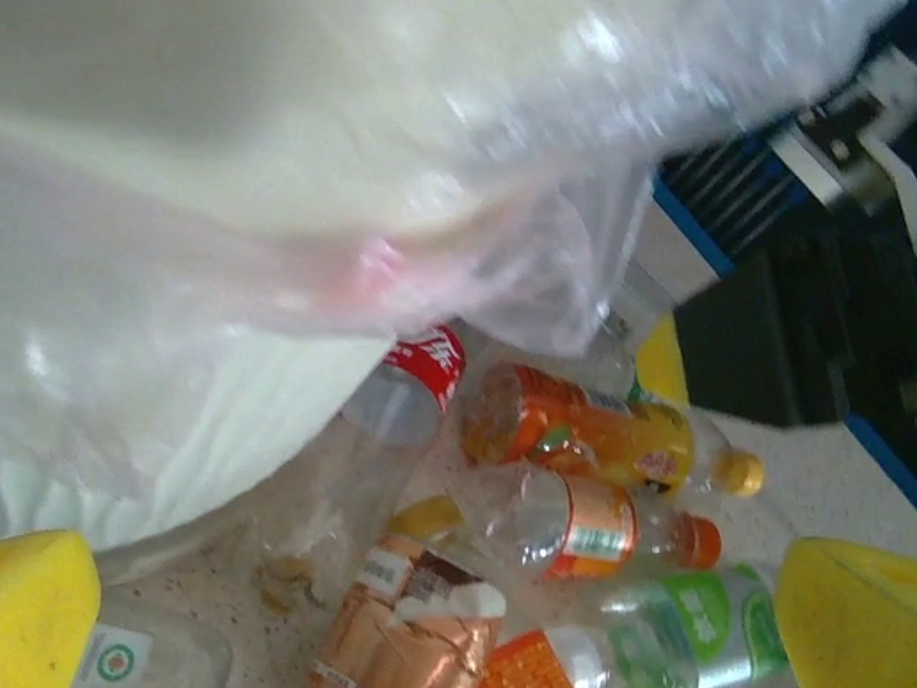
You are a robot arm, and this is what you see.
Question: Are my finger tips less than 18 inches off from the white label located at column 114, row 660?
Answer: Yes

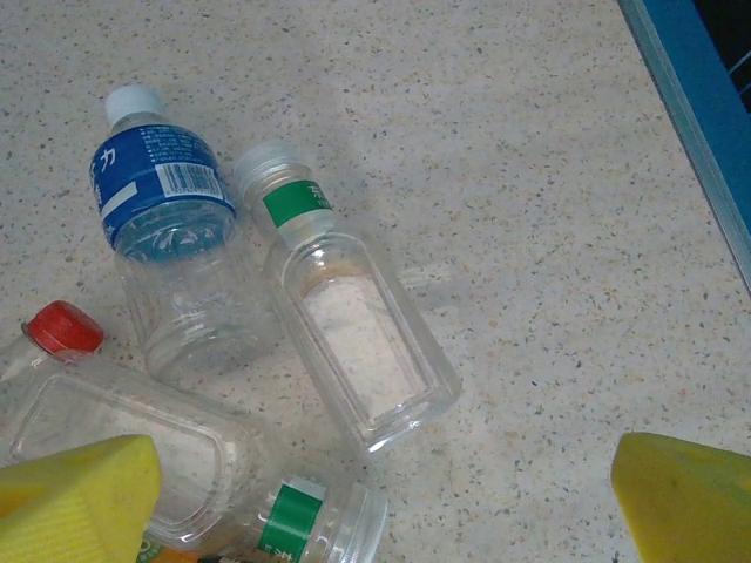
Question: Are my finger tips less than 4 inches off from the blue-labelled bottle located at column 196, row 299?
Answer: No

